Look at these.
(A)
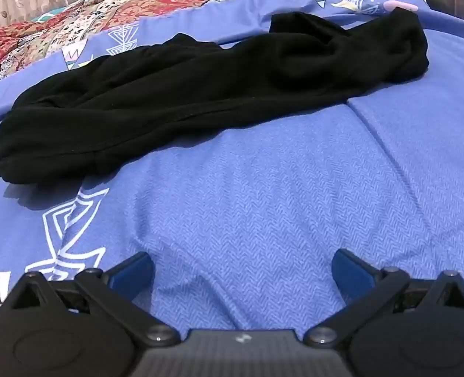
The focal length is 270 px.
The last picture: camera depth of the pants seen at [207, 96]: 0.250 meters.
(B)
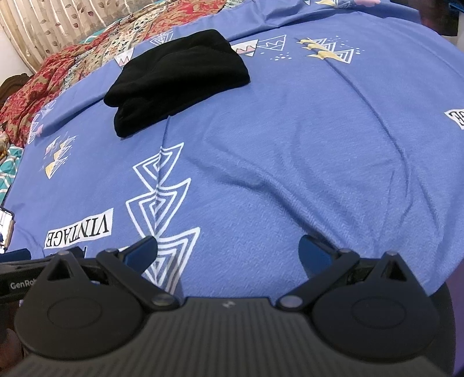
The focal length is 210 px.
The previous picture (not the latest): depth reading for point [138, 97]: 0.239 meters.
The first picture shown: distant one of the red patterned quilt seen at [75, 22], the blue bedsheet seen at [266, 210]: The red patterned quilt.
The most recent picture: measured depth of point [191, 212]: 0.191 meters.
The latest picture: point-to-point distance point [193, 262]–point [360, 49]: 0.392 meters.
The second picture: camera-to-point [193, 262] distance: 0.162 meters.
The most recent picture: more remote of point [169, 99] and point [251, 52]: Point [251, 52].
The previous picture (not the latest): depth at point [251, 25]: 0.432 meters.
